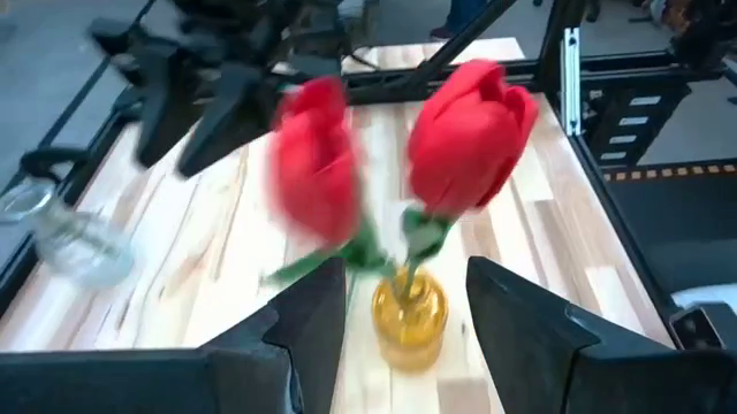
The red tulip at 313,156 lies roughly 0.045 meters from the fingertips.
